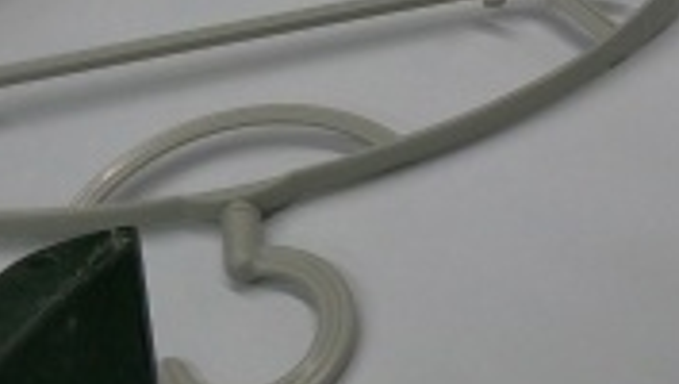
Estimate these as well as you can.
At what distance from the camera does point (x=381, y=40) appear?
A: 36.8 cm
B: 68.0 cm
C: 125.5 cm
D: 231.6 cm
A
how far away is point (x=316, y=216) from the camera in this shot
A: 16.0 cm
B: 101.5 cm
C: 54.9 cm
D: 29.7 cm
D
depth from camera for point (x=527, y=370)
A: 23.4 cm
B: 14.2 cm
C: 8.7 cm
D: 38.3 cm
A
